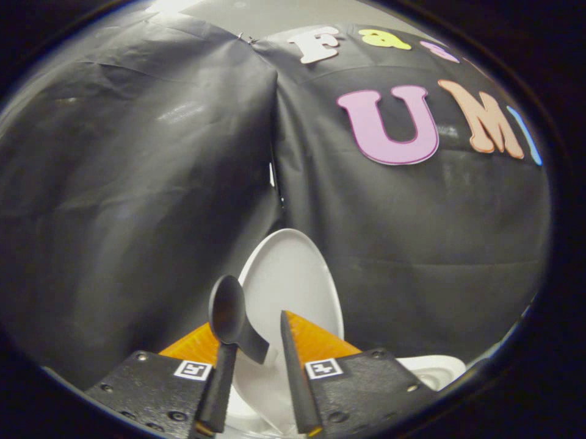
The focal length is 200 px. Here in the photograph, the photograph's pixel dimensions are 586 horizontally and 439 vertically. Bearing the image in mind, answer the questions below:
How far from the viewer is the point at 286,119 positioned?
565 millimetres

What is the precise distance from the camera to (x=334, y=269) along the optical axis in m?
0.516

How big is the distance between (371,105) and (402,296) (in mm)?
661

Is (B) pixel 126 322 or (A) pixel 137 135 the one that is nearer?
(B) pixel 126 322

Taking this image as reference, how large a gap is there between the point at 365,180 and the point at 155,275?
547 mm

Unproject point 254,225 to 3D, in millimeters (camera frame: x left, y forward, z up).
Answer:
(88, 444, -17)

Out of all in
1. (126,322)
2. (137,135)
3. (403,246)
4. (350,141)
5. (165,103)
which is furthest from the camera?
(350,141)

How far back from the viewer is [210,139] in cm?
35.9

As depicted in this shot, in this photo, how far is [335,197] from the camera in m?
0.541

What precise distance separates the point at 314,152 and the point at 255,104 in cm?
25.5

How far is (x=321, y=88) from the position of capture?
0.607 m

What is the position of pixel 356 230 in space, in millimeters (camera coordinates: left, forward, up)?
(-171, 507, -32)

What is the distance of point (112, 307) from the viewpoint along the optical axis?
16.7cm

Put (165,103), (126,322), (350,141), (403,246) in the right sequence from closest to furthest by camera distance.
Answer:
1. (126,322)
2. (165,103)
3. (403,246)
4. (350,141)

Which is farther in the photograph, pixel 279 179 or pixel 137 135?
pixel 279 179

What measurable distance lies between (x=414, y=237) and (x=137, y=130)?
686mm

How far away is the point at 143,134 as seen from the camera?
260 mm

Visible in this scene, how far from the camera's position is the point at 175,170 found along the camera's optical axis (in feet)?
0.973

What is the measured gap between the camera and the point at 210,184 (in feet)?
1.159

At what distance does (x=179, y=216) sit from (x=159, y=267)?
10.6 cm

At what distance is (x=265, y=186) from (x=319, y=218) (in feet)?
0.575

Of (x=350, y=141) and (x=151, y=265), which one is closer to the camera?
(x=151, y=265)

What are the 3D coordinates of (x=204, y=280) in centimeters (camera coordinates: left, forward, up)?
(16.0, 31.9, -12.9)
